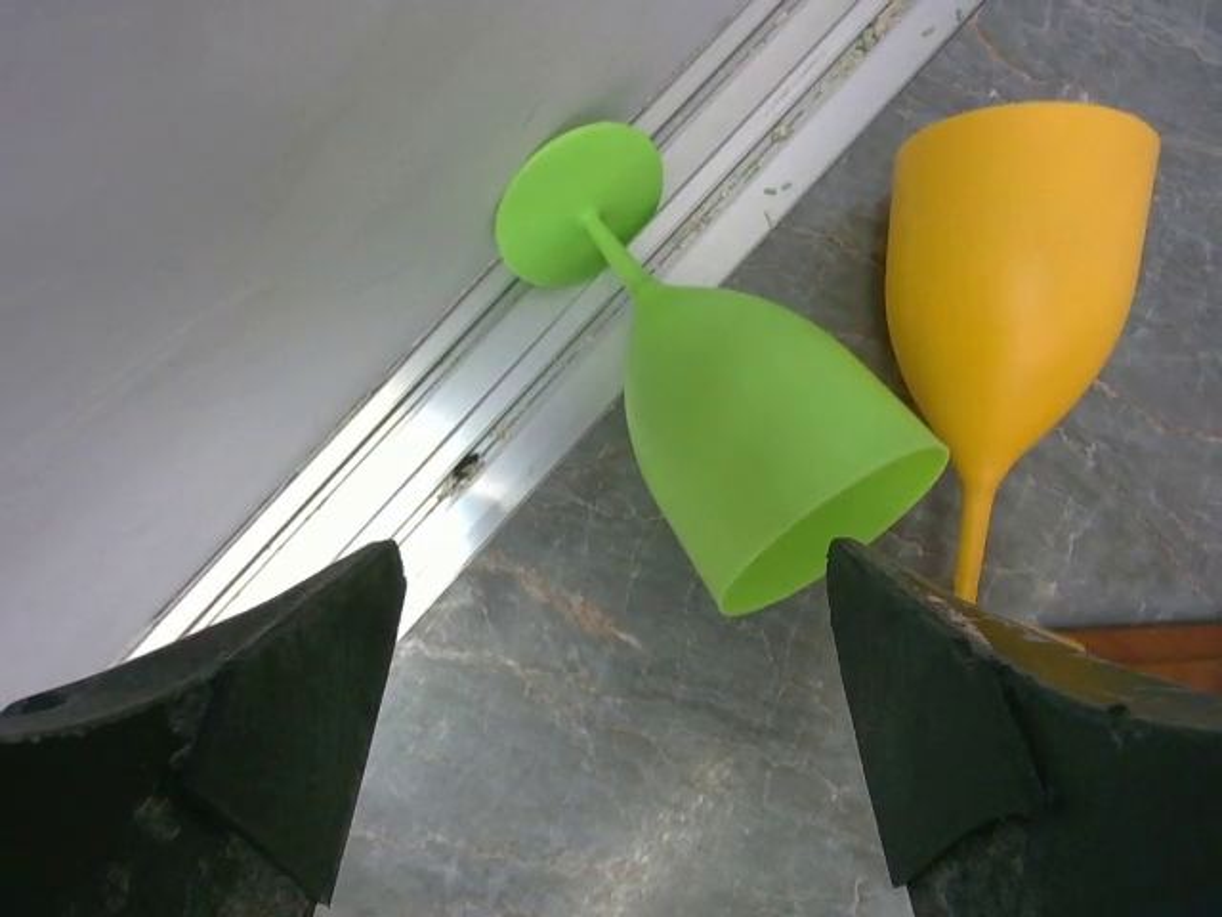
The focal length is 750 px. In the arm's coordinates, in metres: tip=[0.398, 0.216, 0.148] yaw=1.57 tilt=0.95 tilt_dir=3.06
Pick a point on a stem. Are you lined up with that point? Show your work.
Stem: pixel (625, 266)
Spot straight below the gripper: (577, 531)
Error right in the image ≈ 0.019 m
Error up in the image ≈ 0.099 m
Image right, in the arm's axes = (cos(yaw), sin(yaw)) = (cos(1.57), sin(1.57)) = (0.001, 1.000)
Image up, in the arm's axes = (-sin(yaw), cos(yaw)) = (-1.000, 0.001)
Move = error right * image right + error up * image up = 0.019 * (0.001, 1.000) + 0.099 * (-1.000, 0.001) = (-0.099, 0.019) m
New position = tip + move = (0.398, 0.216) + (-0.099, 0.019) = (0.299, 0.235) m
Length of the move = sqrt((-0.099)^2 + 0.019^2) = 0.101 m
Lined up (within 0.02 m)? 0.101 >= 0.02, so no
